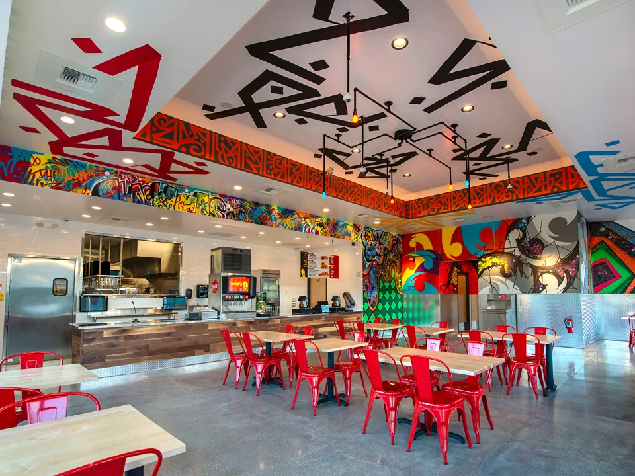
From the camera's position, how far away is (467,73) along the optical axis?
4.78 m

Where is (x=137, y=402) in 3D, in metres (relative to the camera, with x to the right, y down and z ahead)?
(-2.32, 2.14, 5.42)

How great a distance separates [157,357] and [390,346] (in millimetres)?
4363

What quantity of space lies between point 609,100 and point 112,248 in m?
9.29

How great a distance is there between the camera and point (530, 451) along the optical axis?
11.4ft

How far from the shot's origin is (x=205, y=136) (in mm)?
6109

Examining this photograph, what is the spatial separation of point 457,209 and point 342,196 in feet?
9.85

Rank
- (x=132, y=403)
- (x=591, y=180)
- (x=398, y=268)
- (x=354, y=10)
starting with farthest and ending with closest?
(x=398, y=268), (x=591, y=180), (x=132, y=403), (x=354, y=10)

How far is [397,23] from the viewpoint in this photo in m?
3.96

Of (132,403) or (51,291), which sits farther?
(51,291)

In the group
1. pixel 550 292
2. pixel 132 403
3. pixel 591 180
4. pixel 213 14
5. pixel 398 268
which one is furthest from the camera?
pixel 398 268

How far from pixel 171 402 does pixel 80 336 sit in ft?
8.62

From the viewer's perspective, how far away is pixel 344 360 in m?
8.49

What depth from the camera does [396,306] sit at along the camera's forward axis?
41.9 feet

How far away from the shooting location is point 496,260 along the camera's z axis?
10.8 metres

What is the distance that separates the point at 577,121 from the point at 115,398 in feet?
22.5

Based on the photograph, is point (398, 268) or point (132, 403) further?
point (398, 268)

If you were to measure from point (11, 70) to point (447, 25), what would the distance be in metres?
4.04

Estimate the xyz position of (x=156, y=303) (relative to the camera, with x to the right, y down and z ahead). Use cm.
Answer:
(-366, 149, 952)

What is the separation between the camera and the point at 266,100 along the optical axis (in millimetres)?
5579

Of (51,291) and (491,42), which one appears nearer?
(491,42)

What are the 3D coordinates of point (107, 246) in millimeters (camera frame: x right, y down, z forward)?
(-4533, 180, 9110)

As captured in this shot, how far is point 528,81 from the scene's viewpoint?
12.7ft
